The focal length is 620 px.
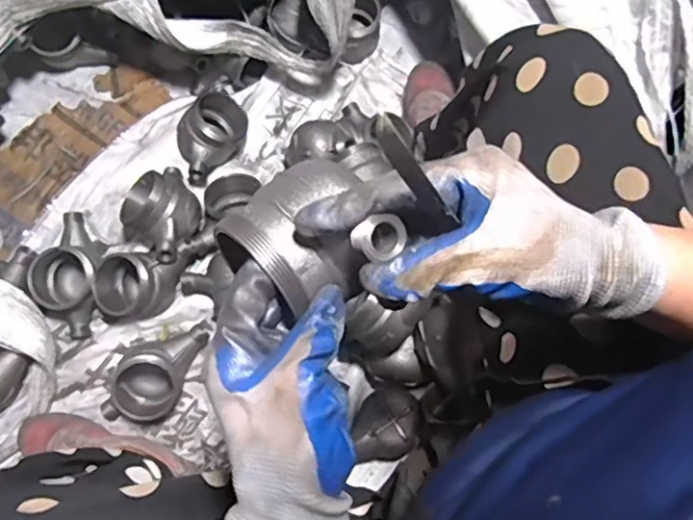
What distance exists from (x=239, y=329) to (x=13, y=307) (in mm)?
580

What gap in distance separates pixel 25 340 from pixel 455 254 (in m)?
0.658

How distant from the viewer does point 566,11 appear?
2.355 ft

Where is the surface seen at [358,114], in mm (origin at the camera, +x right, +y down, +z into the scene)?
(17, -204, 873)

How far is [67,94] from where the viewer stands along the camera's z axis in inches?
36.95

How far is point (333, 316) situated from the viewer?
0.317 metres

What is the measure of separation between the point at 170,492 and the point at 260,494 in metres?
0.165

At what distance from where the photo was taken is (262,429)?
0.932ft

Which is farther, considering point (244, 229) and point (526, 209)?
point (244, 229)

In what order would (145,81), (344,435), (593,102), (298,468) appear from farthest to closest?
(145,81), (593,102), (344,435), (298,468)

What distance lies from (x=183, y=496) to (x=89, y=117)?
66.0 cm

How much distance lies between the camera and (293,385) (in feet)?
0.942

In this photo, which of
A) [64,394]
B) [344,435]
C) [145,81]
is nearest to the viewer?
[344,435]

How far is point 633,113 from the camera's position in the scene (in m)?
0.451

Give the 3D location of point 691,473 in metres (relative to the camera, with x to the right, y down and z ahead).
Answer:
(0.131, 0.081, 0.236)

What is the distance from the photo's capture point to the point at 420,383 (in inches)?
30.63

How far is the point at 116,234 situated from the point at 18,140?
0.675ft

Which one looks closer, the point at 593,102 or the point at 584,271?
the point at 584,271

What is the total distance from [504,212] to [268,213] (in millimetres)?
122

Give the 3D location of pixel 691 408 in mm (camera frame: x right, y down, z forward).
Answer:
(147, 63, 266)

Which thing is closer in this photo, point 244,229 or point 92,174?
point 244,229

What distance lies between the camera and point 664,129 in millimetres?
777

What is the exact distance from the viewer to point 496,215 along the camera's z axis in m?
0.292
